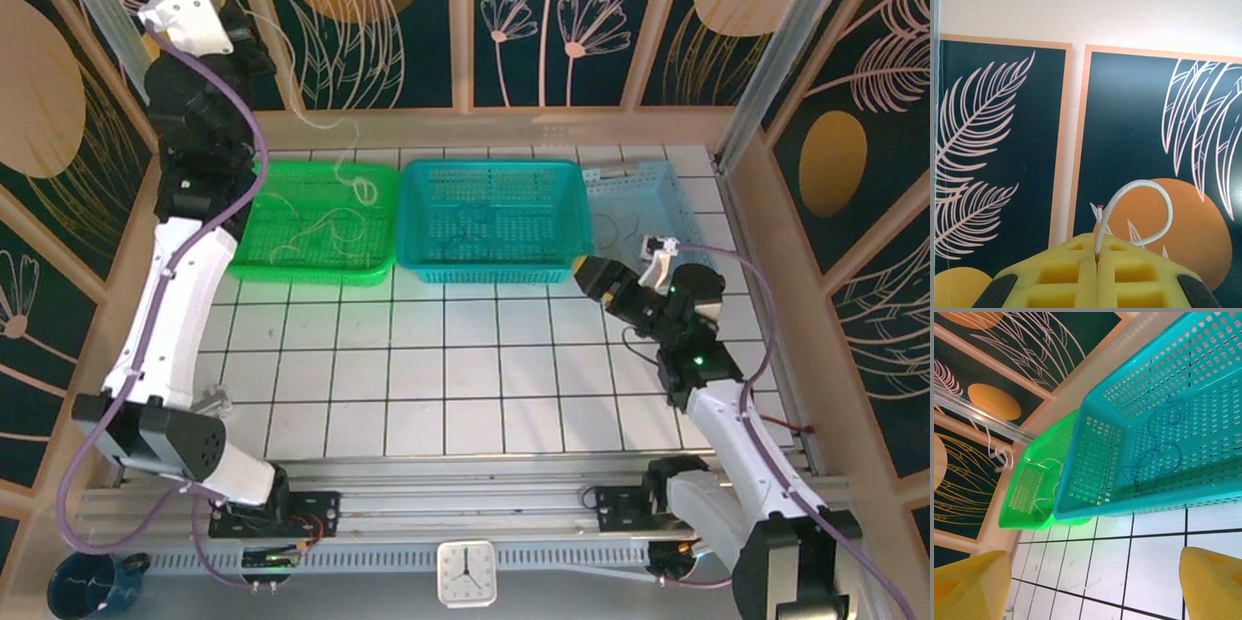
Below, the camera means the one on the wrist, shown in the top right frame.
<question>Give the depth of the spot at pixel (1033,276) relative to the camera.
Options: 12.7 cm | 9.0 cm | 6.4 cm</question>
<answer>6.4 cm</answer>
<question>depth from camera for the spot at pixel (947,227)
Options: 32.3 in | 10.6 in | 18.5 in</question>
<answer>18.5 in</answer>
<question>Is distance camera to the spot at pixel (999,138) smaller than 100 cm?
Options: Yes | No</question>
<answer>Yes</answer>
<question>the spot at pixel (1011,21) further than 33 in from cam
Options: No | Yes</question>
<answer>No</answer>
